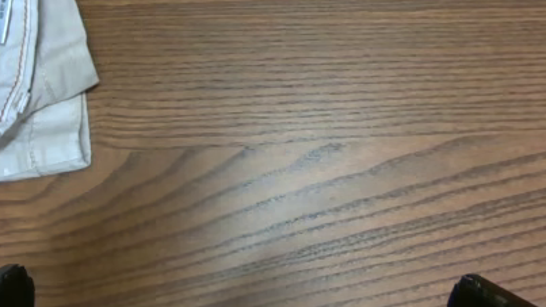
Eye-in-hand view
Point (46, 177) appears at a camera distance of 23.7 centimeters.
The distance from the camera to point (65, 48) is 22.7 centimeters.
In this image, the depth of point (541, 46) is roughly 28.8 centimeters.
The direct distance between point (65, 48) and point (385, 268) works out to 21.4 centimeters.
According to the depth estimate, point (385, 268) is 25.4 centimeters from the camera.
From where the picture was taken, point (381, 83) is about 27.1 centimeters away.
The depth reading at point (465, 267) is 26.0 centimeters.
